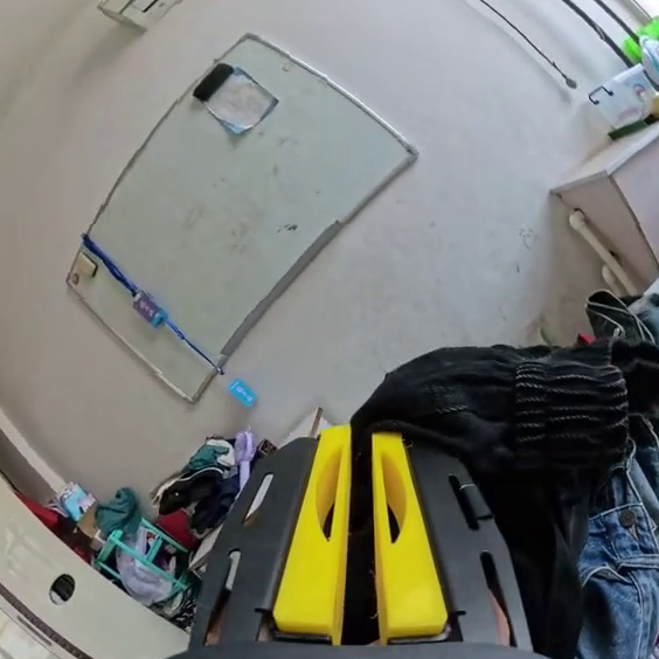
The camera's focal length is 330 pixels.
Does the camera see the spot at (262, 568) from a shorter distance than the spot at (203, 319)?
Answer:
yes
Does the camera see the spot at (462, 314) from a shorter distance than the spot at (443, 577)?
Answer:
no
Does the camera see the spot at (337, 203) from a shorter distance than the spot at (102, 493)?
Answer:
yes
